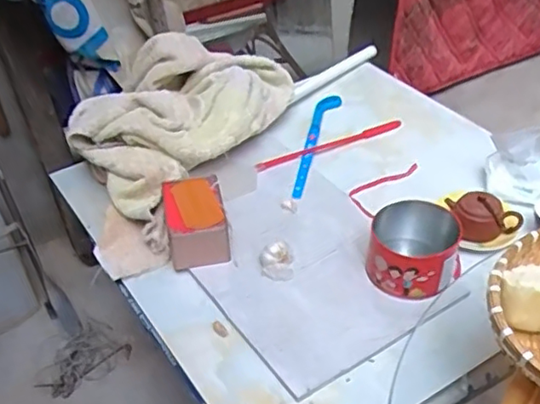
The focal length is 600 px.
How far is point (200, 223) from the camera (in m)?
0.962
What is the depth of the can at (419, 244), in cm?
93.1
